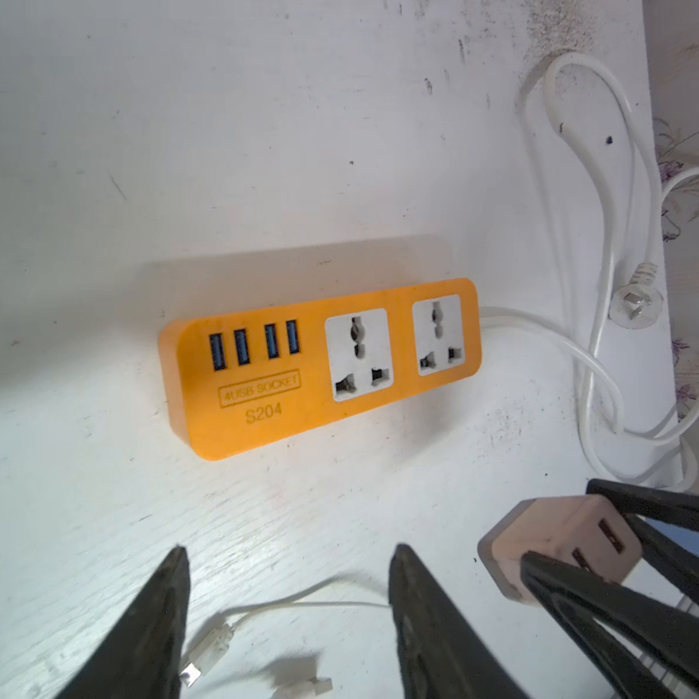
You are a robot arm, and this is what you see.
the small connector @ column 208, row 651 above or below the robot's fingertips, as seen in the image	below
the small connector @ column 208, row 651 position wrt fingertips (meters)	left 0.037, down 0.096, forward 0.031
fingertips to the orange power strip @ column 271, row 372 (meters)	left 0.009, up 0.011, forward 0.068
